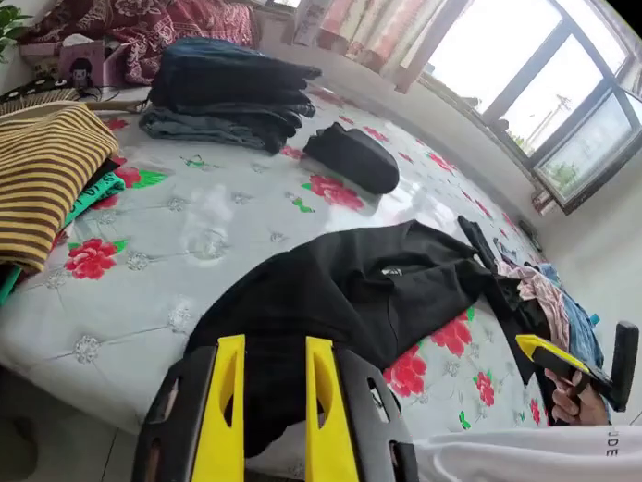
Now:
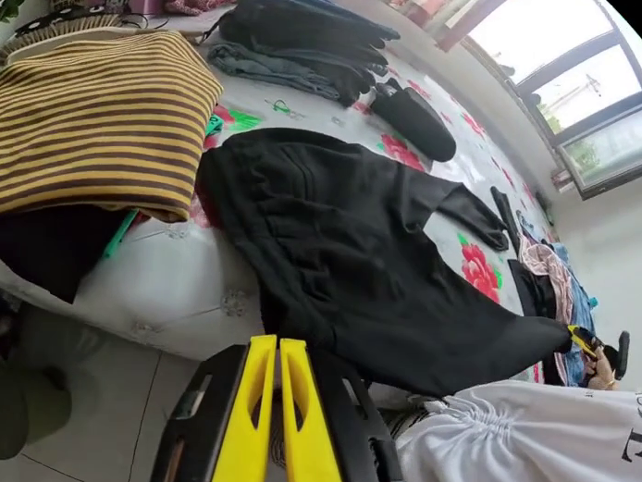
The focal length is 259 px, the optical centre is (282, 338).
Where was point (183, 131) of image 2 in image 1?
[47, 194]
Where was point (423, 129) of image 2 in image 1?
[360, 163]
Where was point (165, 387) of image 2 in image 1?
[126, 449]
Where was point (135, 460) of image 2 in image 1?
out of view
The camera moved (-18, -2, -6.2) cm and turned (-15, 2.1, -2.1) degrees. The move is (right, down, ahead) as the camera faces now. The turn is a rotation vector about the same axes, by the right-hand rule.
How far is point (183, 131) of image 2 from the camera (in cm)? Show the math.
In image 1: (47, 194)
Lens distortion: too large to triangulate
Depth by eye ≈ 19.8 cm
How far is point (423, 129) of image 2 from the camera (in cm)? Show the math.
In image 1: (360, 163)
Lens distortion: too large to triangulate
Depth by eye ≈ 50.6 cm
